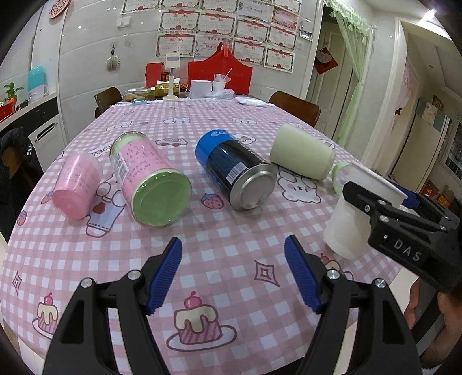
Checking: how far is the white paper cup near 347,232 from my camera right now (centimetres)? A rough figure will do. about 14 centimetres
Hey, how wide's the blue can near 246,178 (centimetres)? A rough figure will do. about 6 centimetres
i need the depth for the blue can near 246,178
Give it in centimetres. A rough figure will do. about 18 centimetres
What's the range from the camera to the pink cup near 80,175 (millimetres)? about 156 millimetres
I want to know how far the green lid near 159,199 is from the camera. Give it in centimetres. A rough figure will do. about 16 centimetres
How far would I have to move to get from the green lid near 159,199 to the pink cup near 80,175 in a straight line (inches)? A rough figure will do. about 5 inches
